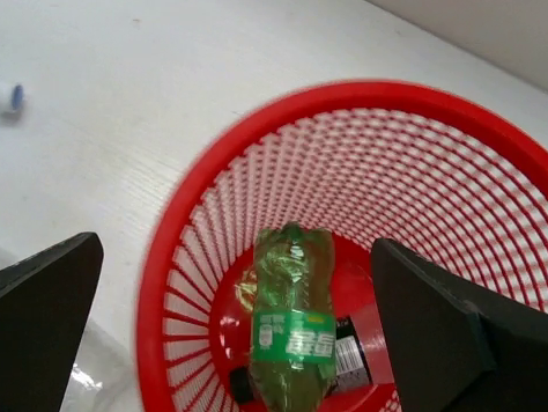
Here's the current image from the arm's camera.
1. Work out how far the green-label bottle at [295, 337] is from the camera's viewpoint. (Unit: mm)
280 millimeters.
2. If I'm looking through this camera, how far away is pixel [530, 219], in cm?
27.1 centimeters.
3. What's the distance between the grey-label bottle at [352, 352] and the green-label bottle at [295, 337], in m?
0.112 meters.
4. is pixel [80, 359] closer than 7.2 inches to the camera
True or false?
False.
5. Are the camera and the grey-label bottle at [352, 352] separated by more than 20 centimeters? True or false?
True.
